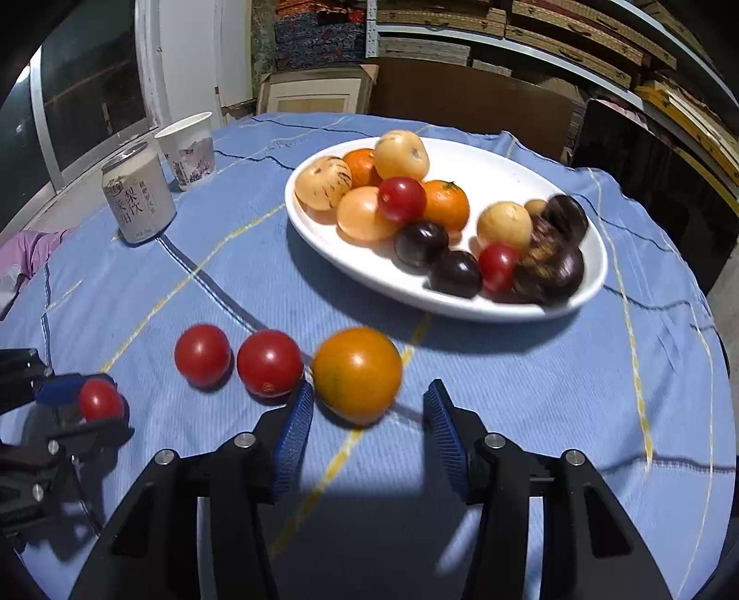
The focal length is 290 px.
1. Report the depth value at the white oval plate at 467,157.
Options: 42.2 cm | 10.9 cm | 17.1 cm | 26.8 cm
26.8 cm
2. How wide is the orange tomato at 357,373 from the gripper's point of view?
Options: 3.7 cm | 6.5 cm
3.7 cm
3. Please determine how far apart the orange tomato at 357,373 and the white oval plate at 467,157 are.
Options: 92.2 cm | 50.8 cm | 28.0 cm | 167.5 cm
28.0 cm
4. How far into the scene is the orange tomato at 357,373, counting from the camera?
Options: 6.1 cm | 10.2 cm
10.2 cm
